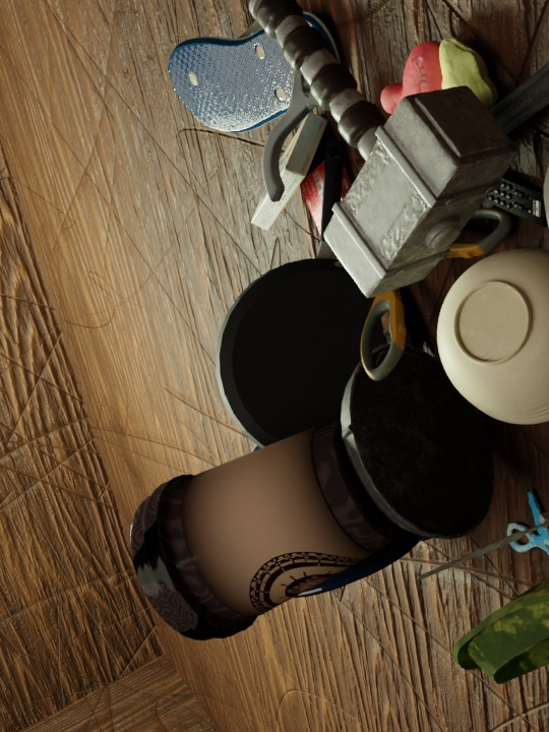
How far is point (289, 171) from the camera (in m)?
1.064
